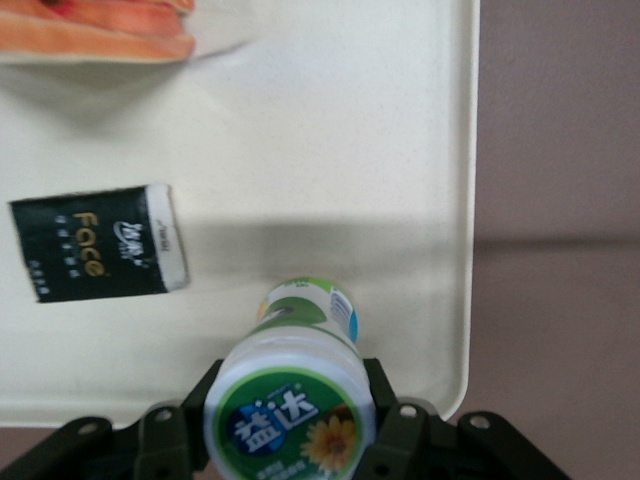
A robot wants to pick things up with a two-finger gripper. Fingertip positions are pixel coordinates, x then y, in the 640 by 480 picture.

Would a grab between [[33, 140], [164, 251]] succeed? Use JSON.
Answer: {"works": false, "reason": "finger_hits_object"}

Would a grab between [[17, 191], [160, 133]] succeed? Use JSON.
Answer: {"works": false, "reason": "slips"}

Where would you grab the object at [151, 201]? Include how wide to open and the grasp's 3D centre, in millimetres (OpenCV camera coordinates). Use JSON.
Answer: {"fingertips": [[96, 168], [129, 306]], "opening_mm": 76, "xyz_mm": [-112, 0, 204]}

